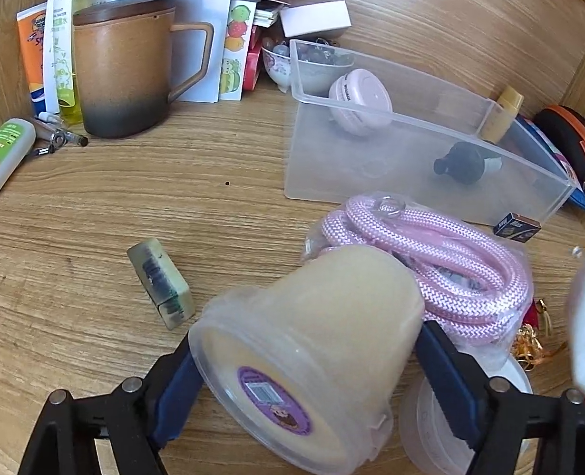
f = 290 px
Give the depth of the mug at (124, 78) relative to the camera. Use m.
=> 0.169 meters
Is distance camera to the small block at (160, 282) smaller than 0.26 meters? (yes/no)
=> yes
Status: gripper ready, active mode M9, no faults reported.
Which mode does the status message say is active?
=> The active mode is M9.
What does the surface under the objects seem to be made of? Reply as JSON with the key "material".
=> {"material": "wood"}
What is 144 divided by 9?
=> 16
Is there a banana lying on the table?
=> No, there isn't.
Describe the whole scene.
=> A cluttered wooden surface holds a pale container lying on its side near dark gripper fingers, with a bundle of pinkish-purple cord beside it. Behind them are a translucent plastic bin with a few items inside and a dark metallic mug. Other small objects and packets are scattered around the edges.
